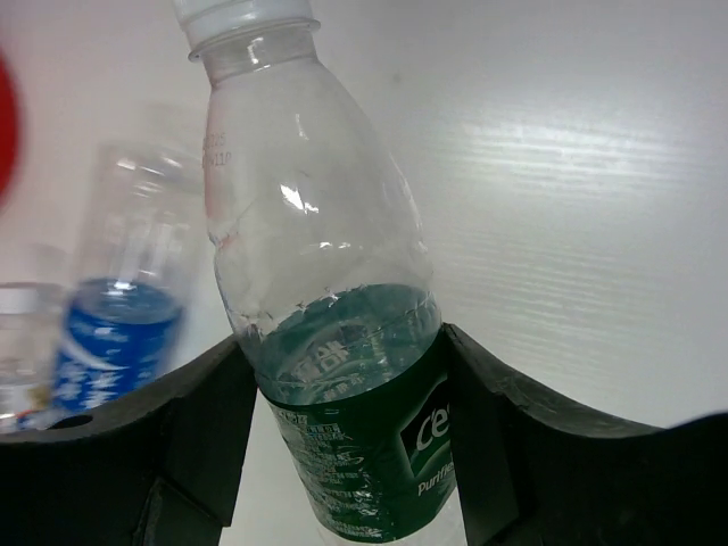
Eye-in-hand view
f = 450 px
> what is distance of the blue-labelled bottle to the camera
It's roughly 10.0 inches from the lens.
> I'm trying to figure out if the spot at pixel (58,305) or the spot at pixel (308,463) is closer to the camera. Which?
Going with the spot at pixel (308,463).
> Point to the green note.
There isn't a green note in this view.
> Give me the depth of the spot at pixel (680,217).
About 9.1 inches from the camera.
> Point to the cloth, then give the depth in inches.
I'd need a view that shows the cloth, and this one doesn't.
